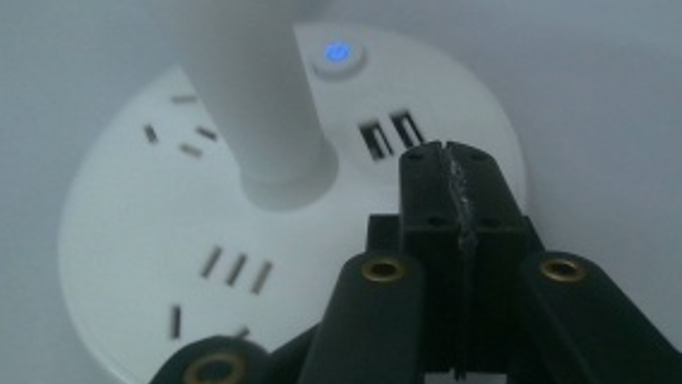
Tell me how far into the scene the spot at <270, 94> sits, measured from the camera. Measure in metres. 0.099 metres
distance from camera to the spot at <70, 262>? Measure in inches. 5.0 inches
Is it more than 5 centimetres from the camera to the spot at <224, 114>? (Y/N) Y
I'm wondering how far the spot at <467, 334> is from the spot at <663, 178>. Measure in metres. 0.107 metres
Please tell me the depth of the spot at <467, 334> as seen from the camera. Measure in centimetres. 7.7 centimetres
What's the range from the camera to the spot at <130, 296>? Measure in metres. 0.120 metres
